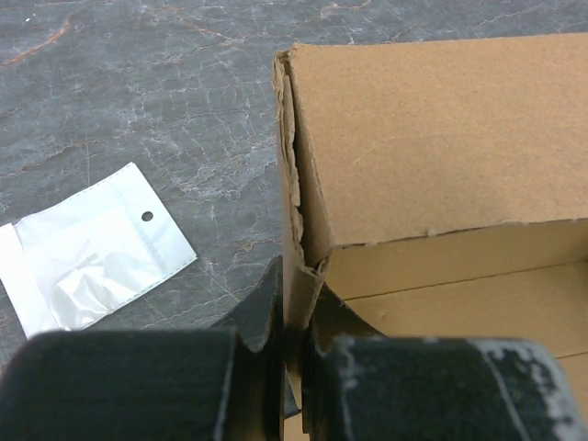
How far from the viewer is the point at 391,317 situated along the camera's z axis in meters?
0.23

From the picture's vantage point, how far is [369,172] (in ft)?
0.26

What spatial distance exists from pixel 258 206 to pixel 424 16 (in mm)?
323

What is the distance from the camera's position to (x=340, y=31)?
15.15 inches

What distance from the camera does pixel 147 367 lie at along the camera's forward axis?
0.03m

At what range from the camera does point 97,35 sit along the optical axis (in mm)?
338

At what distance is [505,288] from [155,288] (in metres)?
0.24

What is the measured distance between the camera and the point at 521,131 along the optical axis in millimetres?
86

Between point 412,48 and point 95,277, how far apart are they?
0.733 ft

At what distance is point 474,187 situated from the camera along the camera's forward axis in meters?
0.08

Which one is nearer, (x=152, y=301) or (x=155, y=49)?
(x=152, y=301)

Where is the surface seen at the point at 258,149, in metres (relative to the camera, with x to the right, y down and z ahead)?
(-0.034, -0.059, 0.297)

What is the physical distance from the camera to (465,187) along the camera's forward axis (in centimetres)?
7.6

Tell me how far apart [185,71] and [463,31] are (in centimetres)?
31.8

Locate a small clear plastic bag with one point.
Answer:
[92, 250]

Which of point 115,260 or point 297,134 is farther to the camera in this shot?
point 115,260

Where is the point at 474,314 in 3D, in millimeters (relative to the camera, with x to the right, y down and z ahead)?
(115, 62, 236)

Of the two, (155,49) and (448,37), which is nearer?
(155,49)
